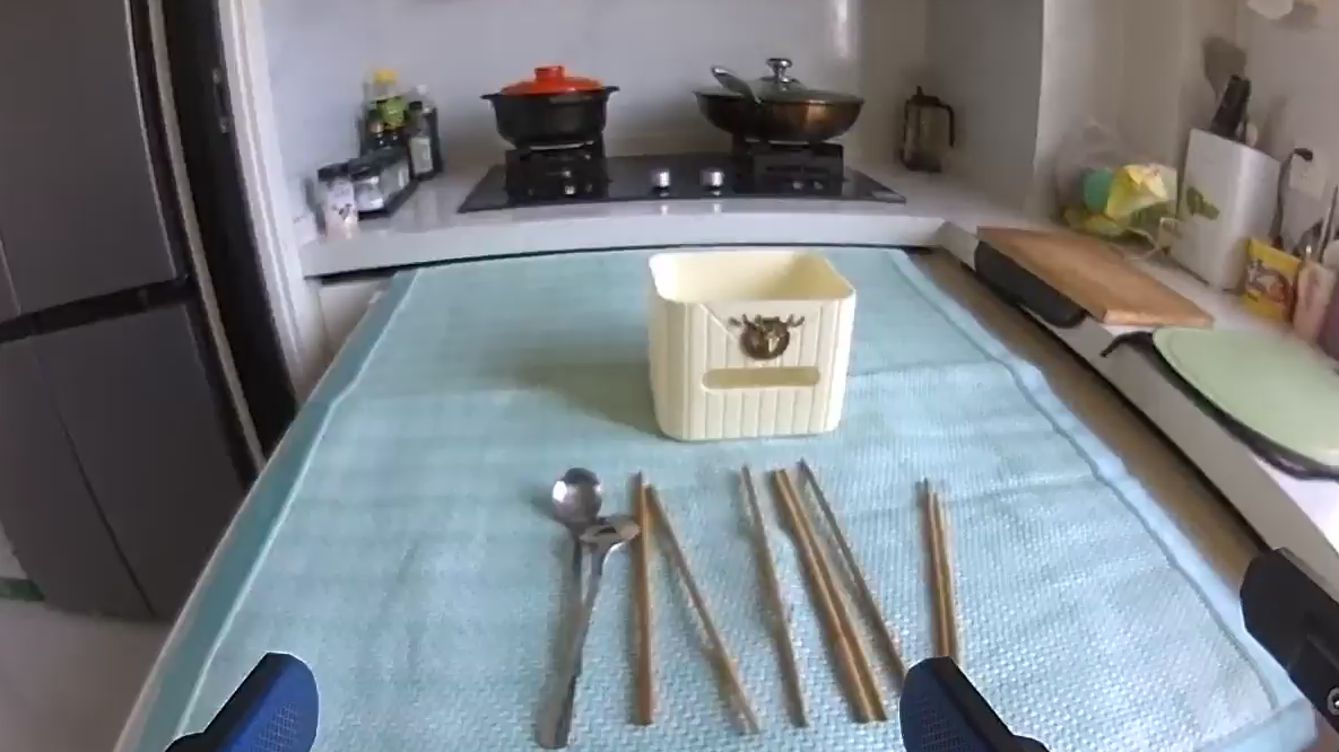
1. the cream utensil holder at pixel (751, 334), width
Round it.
About 0.16m.
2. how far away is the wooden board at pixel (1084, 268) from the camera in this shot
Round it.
About 0.73m.
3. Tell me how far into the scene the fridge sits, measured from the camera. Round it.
About 0.88m.
